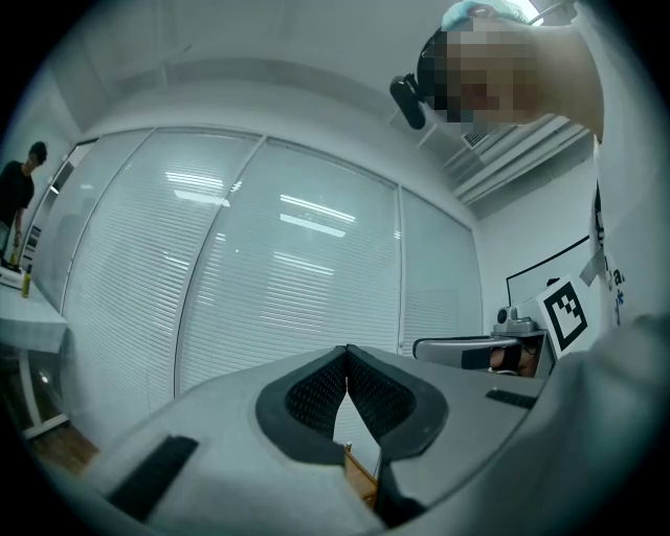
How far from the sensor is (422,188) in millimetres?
1291

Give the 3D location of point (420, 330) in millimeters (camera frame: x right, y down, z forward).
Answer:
(498, 377, 880)

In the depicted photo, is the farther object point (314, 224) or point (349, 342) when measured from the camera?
point (314, 224)

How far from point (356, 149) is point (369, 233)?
0.810 metres

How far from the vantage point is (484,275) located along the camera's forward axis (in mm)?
1334

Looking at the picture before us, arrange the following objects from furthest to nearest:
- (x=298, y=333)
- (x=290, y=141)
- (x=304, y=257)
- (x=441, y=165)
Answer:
1. (x=441, y=165)
2. (x=290, y=141)
3. (x=304, y=257)
4. (x=298, y=333)

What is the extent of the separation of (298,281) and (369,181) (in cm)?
90.3

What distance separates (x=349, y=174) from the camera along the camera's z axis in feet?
3.425

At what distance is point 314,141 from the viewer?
1.005m

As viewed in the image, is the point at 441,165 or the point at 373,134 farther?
the point at 441,165

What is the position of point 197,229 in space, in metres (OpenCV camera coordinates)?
(-0.688, -0.192, 0.602)

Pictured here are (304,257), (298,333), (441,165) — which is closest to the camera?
(298,333)

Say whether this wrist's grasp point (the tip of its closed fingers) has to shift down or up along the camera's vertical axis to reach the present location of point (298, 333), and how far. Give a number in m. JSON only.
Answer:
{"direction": "down", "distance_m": 0.234}

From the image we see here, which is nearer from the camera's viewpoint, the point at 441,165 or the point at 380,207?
the point at 380,207

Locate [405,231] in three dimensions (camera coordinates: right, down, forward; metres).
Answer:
(0.465, -0.265, 1.052)

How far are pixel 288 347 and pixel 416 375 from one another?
69.3cm

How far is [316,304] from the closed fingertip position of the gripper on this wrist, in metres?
0.641

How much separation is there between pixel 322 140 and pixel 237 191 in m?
0.786

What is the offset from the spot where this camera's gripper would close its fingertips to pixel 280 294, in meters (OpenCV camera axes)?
(-0.277, 0.062, 0.575)

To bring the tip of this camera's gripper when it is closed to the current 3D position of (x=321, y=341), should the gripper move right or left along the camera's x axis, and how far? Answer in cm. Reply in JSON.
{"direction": "left", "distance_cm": 9.0}

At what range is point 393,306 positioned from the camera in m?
0.862

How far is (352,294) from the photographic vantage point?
31.61 inches

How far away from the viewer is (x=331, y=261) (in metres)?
0.814

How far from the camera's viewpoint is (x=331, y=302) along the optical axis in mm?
756

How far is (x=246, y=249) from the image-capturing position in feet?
2.229

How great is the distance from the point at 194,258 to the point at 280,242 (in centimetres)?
41.5

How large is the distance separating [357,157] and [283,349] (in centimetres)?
138.5
